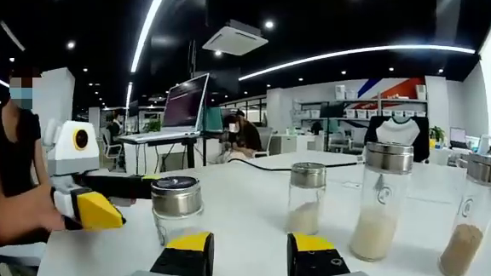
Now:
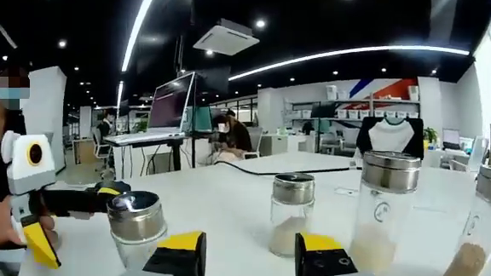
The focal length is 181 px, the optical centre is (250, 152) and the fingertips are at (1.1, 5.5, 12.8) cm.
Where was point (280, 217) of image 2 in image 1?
[296, 202]
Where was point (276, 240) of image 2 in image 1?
[291, 223]
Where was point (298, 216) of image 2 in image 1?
[312, 201]
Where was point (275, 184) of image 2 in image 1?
[292, 170]
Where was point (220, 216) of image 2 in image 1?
[236, 207]
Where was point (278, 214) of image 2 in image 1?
[295, 198]
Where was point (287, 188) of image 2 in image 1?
[303, 174]
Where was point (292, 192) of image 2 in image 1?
[307, 177]
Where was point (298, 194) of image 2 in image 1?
[312, 179]
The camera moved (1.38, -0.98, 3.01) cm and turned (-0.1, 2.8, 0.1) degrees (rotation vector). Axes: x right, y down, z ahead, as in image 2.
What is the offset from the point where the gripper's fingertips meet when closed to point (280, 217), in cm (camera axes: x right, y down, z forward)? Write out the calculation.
Match in image 1: (296, 202)
Lens distortion: too large to triangulate
Depth ≈ 17.3 cm
Right of the camera ≈ 3.1 cm
Down from the camera ≈ 6.6 cm
Offset = (right, down, depth) − fingertips = (3.1, 6.6, 17.3) − (1.1, 5.5, 12.8) = (2.0, 1.1, 4.5) cm
Would closing now pinch that exact spot? no
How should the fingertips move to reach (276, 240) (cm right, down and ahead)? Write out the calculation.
Match in image 1: (291, 223)
Lens distortion: too large to triangulate
Depth ≈ 17.9 cm
Right of the camera ≈ 2.9 cm
Down from the camera ≈ 9.6 cm
Offset = (right, down, depth) − fingertips = (2.9, 9.6, 17.9) − (1.1, 5.5, 12.8) = (1.8, 4.1, 5.1) cm
Would closing now pinch that exact spot? no
